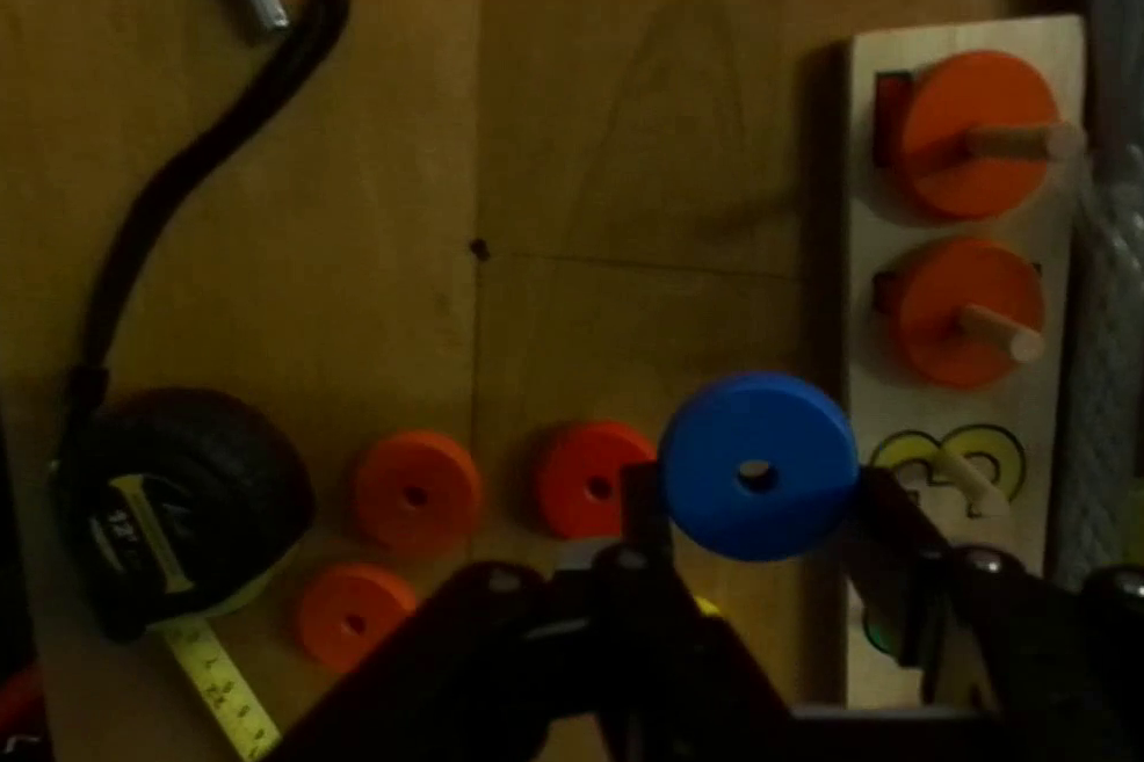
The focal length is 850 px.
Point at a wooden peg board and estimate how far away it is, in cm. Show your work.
Pixel: (912, 416)
Edges: (844, 287), (1065, 293)
Span in the image = √((1065 − 844)² + (293 − 287)²) = 221 px
Actual span ≈ 5.5 cm
Depth = focal length × actual span ÷ span in the image = 850 × 5.5 ÷ 221 = 21.2 cm
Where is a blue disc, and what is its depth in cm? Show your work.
Pixel: (758, 457)
Edges: (660, 467), (858, 467)
Span in the image = 858 − 660 = 198 px
Actual span ≈ 3.7 cm
Depth = focal length × actual span ÷ span in the image = 850 × 3.7 ÷ 198 = 15.9 cm
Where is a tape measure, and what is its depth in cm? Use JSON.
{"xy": [201, 654], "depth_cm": 26.4}
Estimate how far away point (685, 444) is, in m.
0.16
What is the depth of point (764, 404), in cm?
16.0
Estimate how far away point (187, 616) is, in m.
0.24
